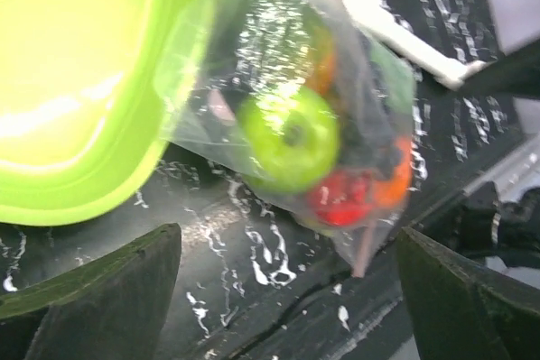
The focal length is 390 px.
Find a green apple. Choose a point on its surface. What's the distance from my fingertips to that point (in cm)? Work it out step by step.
Where the fingertips would meet: pixel (286, 235), depth: about 14.9 cm
Green apple: pixel (287, 117), depth: about 25.5 cm
Forward = object depth - fingertip depth = 25.5 - 14.9 = 10.6 cm
Right of the fingertips: about -0.1 cm
Down from the fingertips: about -6.4 cm
Distance = sqrt(forward^2 + right^2 + down^2) = sqrt(10.6^2 + (-0.1)^2 + (-6.4)^2) = 12.4 cm
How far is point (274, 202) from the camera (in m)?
0.288
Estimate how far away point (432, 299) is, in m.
0.114
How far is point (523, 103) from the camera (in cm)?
66.1
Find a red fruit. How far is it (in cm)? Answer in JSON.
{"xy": [338, 198], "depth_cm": 31.1}
